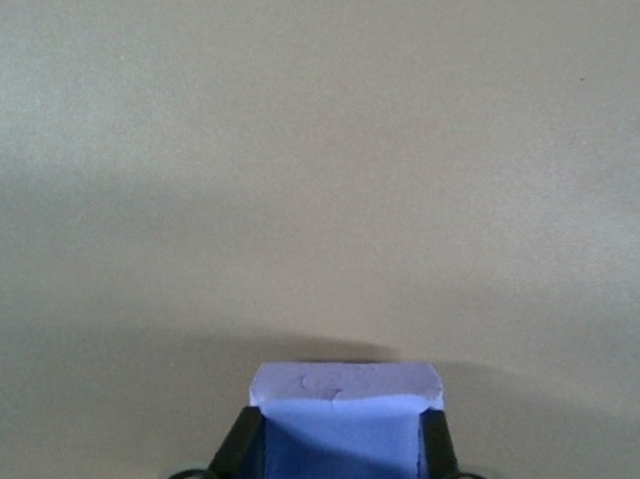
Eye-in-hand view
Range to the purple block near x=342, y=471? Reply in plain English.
It's about 14.4 cm away.
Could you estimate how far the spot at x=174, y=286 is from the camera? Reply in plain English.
Approximately 23.6 cm.
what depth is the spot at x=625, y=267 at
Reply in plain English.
The camera is 22.3 cm from the spot at x=625, y=267.
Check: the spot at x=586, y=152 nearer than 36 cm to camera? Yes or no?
Yes
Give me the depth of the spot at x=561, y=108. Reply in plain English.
The spot at x=561, y=108 sits about 22.2 cm away.
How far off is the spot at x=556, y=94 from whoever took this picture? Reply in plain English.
Somewhere near 22.2 cm.
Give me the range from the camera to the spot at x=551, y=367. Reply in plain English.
22.7 cm.
